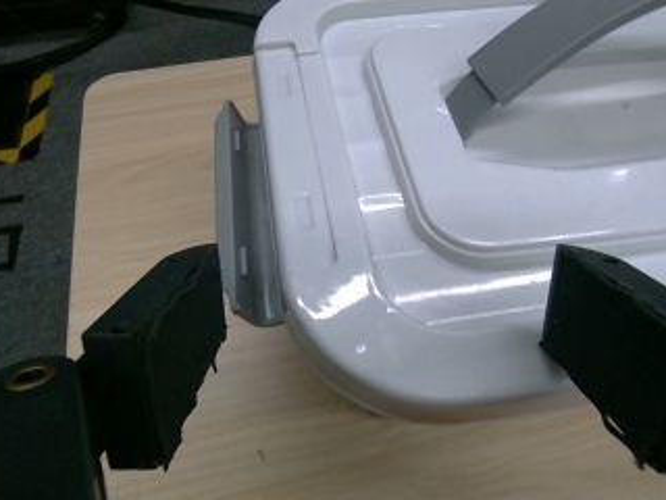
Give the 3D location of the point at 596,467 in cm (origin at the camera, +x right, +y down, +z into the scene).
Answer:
(12.5, 10.3, 20.9)

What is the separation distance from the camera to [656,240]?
12.8 centimetres

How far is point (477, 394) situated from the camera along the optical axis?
0.298 ft

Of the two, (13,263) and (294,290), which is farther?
(13,263)

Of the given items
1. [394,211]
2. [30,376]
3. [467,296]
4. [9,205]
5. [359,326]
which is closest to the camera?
[30,376]

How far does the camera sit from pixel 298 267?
0.11 m

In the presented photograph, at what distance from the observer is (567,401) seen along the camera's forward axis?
0.10 metres

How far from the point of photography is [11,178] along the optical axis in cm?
111.4

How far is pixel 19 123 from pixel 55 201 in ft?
1.00

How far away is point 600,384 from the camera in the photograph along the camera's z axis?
7.9cm

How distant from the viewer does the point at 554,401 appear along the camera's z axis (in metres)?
0.09

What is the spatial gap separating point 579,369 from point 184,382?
73 mm

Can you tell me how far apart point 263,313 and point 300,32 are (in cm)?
11.7

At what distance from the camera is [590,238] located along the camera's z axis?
12.9 cm

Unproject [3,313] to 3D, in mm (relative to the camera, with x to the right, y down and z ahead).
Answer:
(-668, 129, 927)

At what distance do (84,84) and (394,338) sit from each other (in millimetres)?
1481

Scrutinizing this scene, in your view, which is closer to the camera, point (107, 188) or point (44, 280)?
point (107, 188)

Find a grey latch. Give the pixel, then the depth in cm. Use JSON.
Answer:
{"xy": [248, 221], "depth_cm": 14.8}
